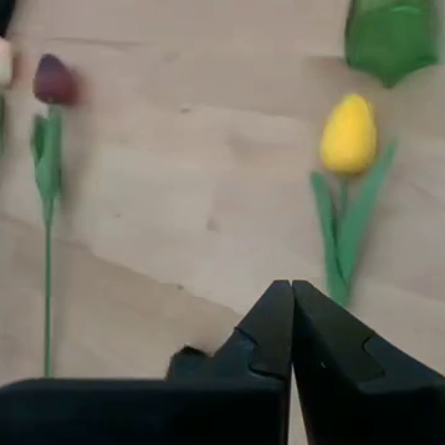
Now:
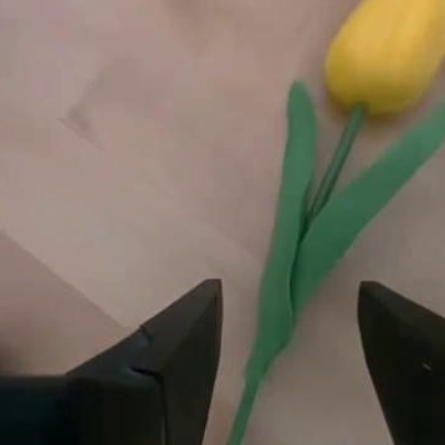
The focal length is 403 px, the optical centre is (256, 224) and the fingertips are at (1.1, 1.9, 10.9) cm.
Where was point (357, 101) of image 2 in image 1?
[341, 171]
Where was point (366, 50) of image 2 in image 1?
[332, 151]
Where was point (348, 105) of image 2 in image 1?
[339, 172]
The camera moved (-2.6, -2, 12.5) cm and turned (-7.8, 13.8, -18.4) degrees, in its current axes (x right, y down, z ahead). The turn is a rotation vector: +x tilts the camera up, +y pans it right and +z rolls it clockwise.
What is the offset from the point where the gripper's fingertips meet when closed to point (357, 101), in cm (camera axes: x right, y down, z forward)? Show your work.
Match in image 1: (341, 171)
Lens distortion: small
With the camera's turn undone = (341, 171) rotated by (7.8, -13.8, 18.4) degrees = (266, 131)
Parallax in x = 266 - 357 = -91 px
Pixels from centre = 266 - 256 = 10 px
Depth = (focal length * move right - pixels from centre * move ahead) / parallax = (403 * (-2.6) - 10 * 12.5) / (-91) = (-1047.8 - 125) / (-91) = -1172.8 / (-91) = 12.9 cm
Right of the camera = (x - centre x) * depth / focal length = (357 - 256) * 12.9 / 403 = 3.2 cm
Down from the camera = (y - centre y) * depth / focal length = (101 - 224) * 12.9 / 403 = -3.9 cm
Offset = (right, down, depth) - fingertips = (3.2, -3.9, 12.9) - (1.1, 1.9, 10.9) = (2.1, -5.8, 2.0) cm
Would closing now pinch that exact spot? no
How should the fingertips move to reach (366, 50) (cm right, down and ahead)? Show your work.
Match in image 1: (332, 151)
Lens distortion: small
With the camera's turn undone = (332, 151) rotated by (7.8, -13.8, 18.4) degrees = (264, 108)
Parallax in x = 264 - 366 = -102 px
Pixels from centre = 264 - 256 = 8 px
Depth = (focal length * move right - pixels from centre * move ahead) / parallax = (403 * (-2.6) - 8 * 12.5) / (-102) = (-1047.8 - 100) / (-102) = -1147.8 / (-102) = 11.3 cm
Right of the camera = (x - centre x) * depth / focal length = (366 - 256) * 11.3 / 403 = 3.1 cm
Down from the camera = (y - centre y) * depth / focal length = (50 - 224) * 11.3 / 403 = -4.9 cm
Offset = (right, down, depth) - fingertips = (3.1, -4.9, 11.3) - (1.1, 1.9, 10.9) = (2.0, -6.8, 0.4) cm
Would closing now pinch that exact spot? no
